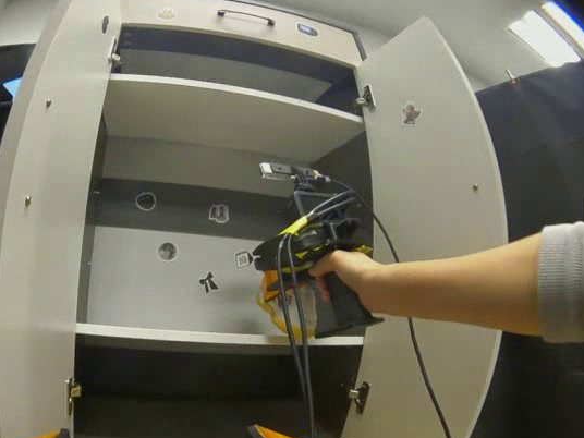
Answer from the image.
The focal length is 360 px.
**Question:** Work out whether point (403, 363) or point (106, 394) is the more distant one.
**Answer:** Point (106, 394)

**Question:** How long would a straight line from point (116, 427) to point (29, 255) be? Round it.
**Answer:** Approx. 40 cm

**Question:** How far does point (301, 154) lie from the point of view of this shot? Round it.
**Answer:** Approx. 79 cm

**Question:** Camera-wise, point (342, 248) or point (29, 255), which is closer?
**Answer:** Point (29, 255)

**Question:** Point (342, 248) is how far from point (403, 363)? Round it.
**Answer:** Approx. 20 cm

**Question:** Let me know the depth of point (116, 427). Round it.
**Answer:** Approx. 40 cm

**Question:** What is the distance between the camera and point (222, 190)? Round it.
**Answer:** Approx. 74 cm

